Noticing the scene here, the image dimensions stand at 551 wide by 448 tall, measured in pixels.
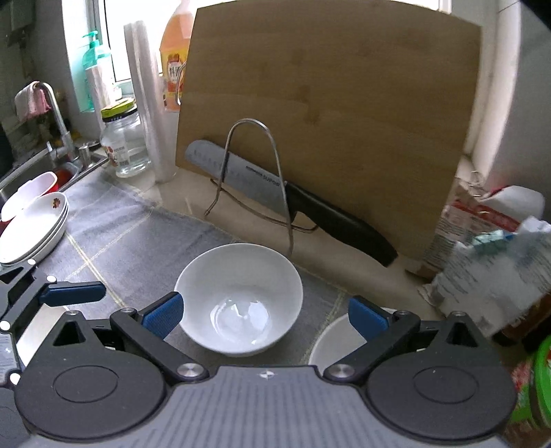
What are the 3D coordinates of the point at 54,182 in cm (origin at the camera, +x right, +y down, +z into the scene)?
(-54.7, -14.3, 48.5)

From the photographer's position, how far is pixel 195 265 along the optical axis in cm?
22.8

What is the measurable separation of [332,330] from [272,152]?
18.8 centimetres

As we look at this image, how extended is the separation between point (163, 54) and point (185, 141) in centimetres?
21.1

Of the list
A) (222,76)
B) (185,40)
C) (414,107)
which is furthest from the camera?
(185,40)

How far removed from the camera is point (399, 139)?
0.643 ft

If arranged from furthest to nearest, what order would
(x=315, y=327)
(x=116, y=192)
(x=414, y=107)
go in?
(x=116, y=192) → (x=315, y=327) → (x=414, y=107)

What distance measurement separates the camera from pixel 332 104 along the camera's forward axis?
0.22 meters

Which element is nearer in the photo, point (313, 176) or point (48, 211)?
point (313, 176)

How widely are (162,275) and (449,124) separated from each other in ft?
1.11

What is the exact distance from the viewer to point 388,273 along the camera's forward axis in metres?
0.27

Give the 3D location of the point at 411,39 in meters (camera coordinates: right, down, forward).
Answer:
(0.131, -0.178, 0.149)

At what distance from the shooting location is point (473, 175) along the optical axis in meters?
0.22

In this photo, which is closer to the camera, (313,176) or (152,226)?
(313,176)

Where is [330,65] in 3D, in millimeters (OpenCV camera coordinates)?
(62, -167, 202)

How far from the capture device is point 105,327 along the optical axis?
0.246 feet

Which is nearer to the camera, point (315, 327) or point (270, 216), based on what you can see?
point (315, 327)

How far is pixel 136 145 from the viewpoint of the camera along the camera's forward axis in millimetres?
441

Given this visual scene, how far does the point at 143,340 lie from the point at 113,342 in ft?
0.07

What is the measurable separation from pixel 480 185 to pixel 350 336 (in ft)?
0.74

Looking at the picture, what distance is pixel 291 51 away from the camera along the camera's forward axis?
215 mm

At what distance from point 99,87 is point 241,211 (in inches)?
17.60

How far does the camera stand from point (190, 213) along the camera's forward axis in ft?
1.18
